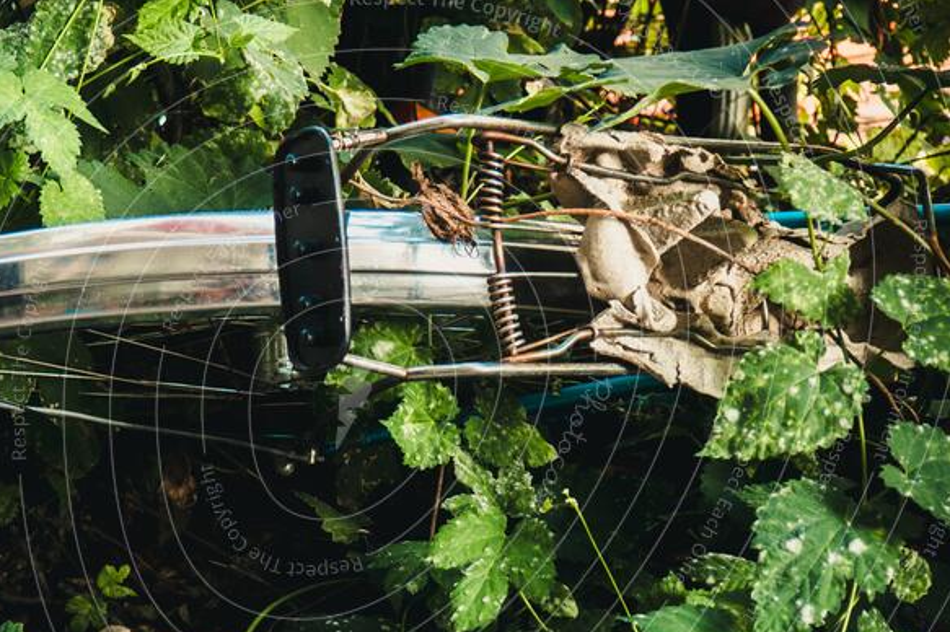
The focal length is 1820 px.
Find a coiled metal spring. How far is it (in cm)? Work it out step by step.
Position in the image: (499, 276)
Endpoints: (486, 139), (509, 357)
Apparent size = sqrt((509 - 486)^2 + (357 - 139)^2) = 219 px
Real size ≈ 11.7 cm
Distance from the camera = focal length * real size / apparent size = 1820 * 11.7 / 219 = 97.2 cm
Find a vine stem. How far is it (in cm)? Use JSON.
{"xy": [602, 559], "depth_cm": 104.4}
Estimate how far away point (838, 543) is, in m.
0.95
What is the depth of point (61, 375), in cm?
118.1
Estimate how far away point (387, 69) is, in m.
1.42
